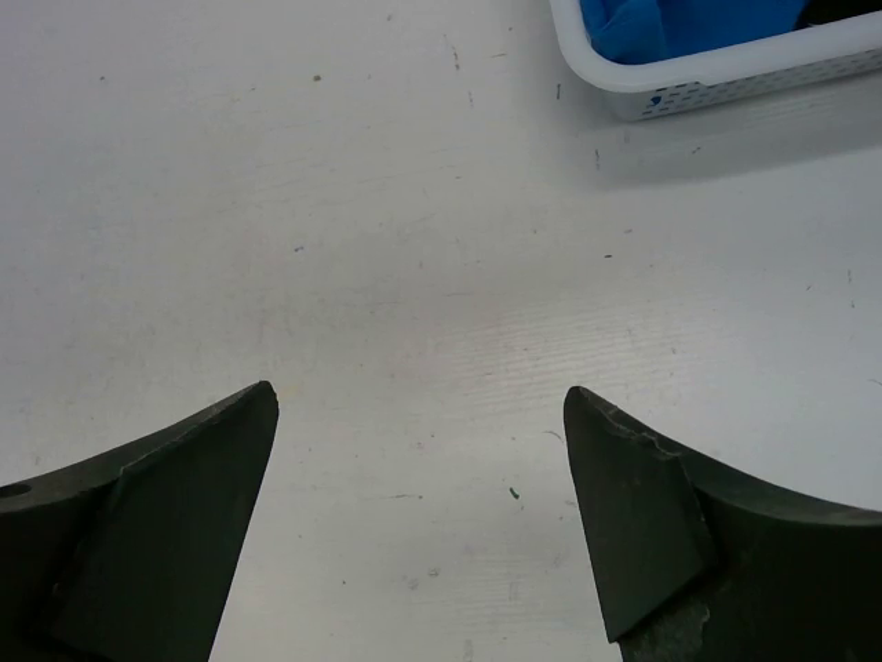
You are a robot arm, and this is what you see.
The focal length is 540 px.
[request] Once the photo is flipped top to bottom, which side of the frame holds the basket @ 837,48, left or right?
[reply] right
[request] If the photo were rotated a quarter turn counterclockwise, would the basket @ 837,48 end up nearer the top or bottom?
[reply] top
